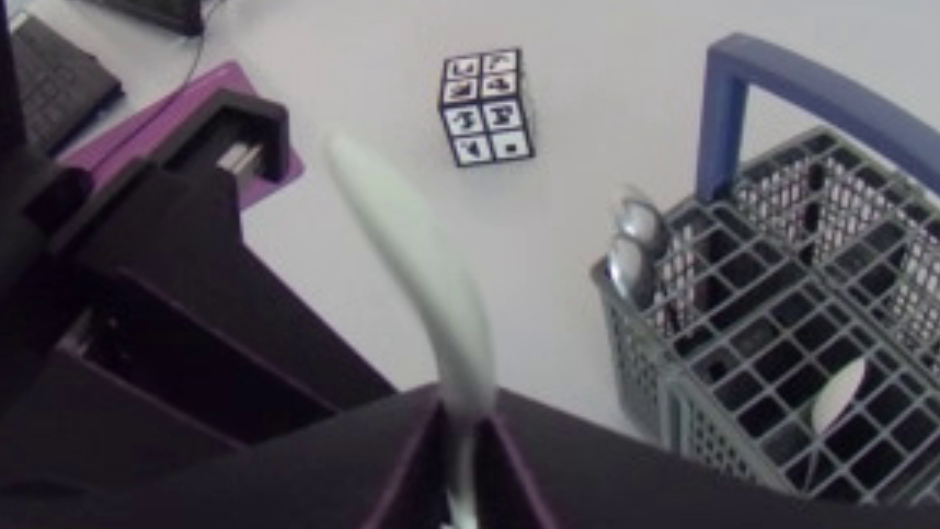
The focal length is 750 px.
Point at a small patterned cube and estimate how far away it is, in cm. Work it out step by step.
Pixel: (481, 77)
Edge pixels: (477, 53), (490, 161)
Span in pixels = sqrt((490 - 477)^2 + (161 - 53)^2) = 109 px
Real span ≈ 8.2 cm
Distance from the camera = focal length * real span / span in pixels = 750 * 8.2 / 109 = 56.4 cm
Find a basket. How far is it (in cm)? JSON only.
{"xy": [869, 254], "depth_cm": 28.7}
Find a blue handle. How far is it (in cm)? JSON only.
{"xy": [744, 64], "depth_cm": 25.6}
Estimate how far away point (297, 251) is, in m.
0.550
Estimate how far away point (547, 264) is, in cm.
48.6
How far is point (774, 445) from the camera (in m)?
0.248
